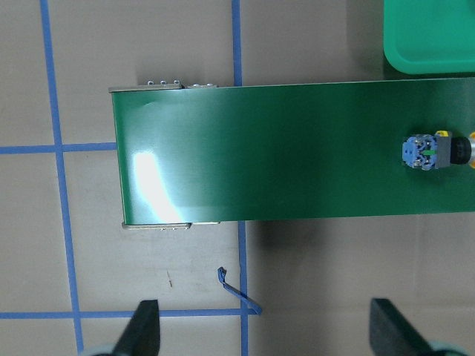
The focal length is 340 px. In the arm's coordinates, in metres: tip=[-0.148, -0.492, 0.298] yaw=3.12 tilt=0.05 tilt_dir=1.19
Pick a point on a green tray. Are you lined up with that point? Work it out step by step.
Green tray: at (429, 33)
Where the gripper would land: (254, 199)
Error right in the picture: about 0.221 m
Error up in the picture: about 0.196 m
Picture right, in the arm's axes = (cos(yaw), sin(yaw)) = (cos(3.12), sin(3.12)) = (-1.000, 0.022)
Picture up, in the arm's axes = (-sin(yaw), cos(yaw)) = (-0.022, -1.000)
Move = error right * picture right + error up * picture up = 0.221 * (-1.000, 0.022) + 0.196 * (-0.022, -1.000) = (-0.225, -0.191) m
New position = tip + move = (-0.148, -0.492) + (-0.225, -0.191) = (-0.373, -0.683) m
Distance to move = sqrt((-0.225)^2 + (-0.191)^2) = 0.295 m
Lined up (within 0.02 m)? 0.295 >= 0.02, so no
